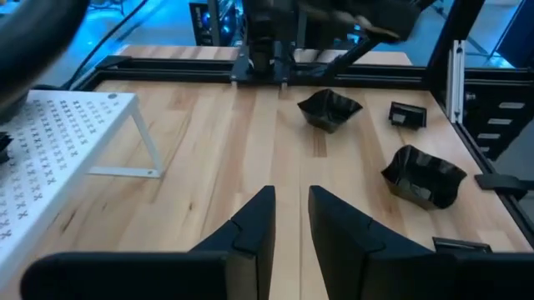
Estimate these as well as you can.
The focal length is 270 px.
Moving straight along its axis, the tool tip reaches the level of the glossy black leaf-shaped mini plate at column 423, row 177 after 0.26 m.
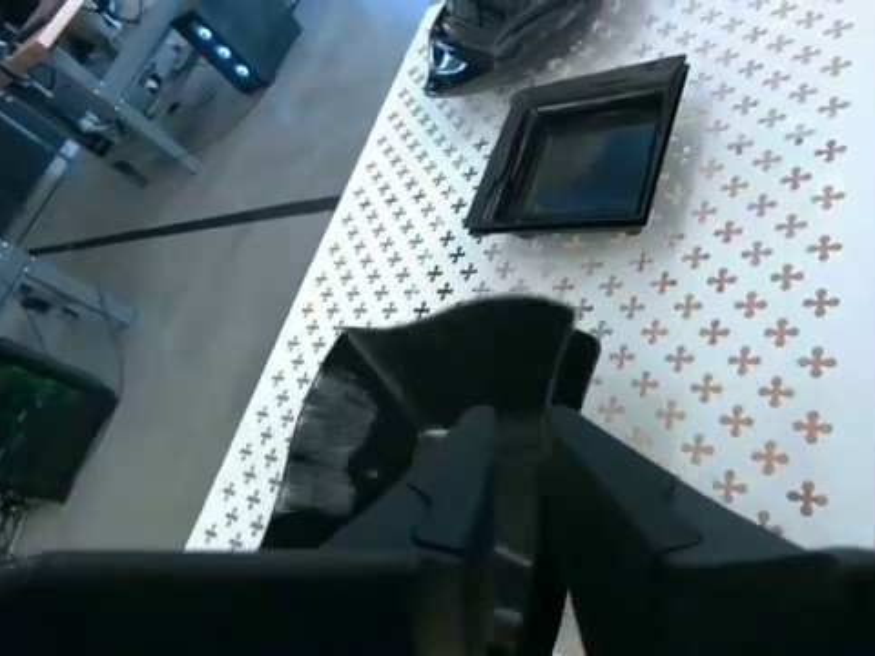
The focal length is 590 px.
Moving straight along its axis, the tool tip reaches the level of the black mini shaped plate at column 576, row 161 after 0.11 m.
